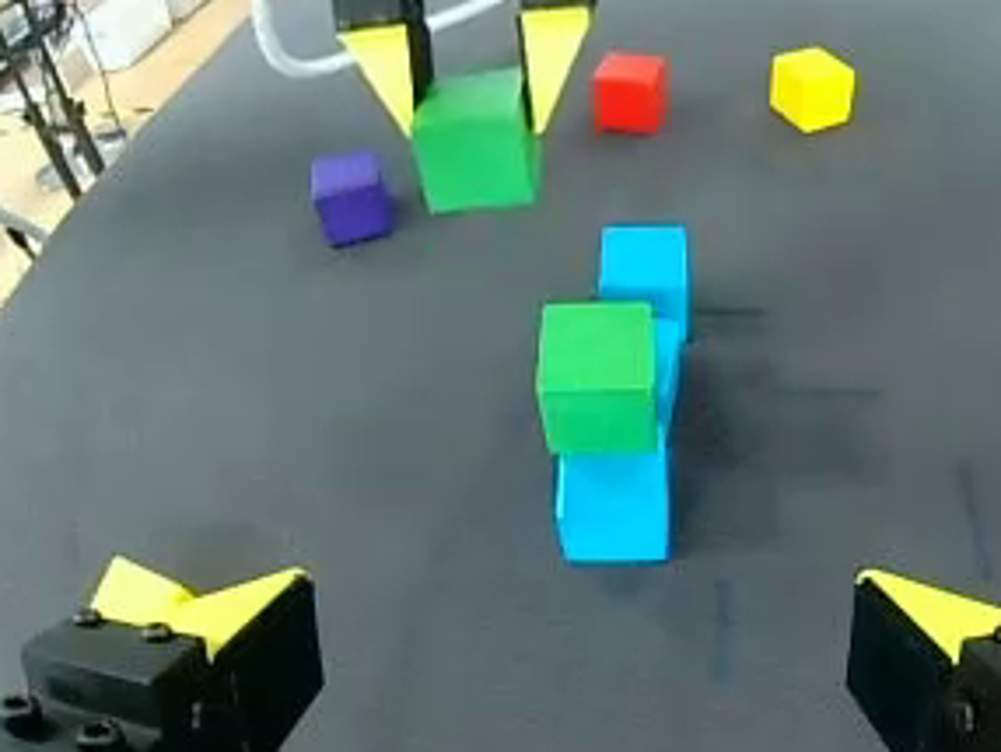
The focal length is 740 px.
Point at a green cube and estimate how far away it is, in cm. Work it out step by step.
Location: (474, 148)
Opposite edges: (413, 147), (532, 135)
Size in pixels = √((532 - 413)² + (147 - 135)²) = 120 px
True size ≈ 3.4 cm
Distance from the camera = focal length × true size / size in pixels = 740 × 3.4 / 120 = 21.0 cm
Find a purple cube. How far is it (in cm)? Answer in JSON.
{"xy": [351, 194], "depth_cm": 30.0}
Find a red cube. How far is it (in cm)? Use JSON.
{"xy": [631, 78], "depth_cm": 34.4}
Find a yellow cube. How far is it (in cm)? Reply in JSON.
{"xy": [810, 89], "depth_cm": 34.3}
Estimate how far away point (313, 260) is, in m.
0.31
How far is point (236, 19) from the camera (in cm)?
253.6
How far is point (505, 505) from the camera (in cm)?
22.6
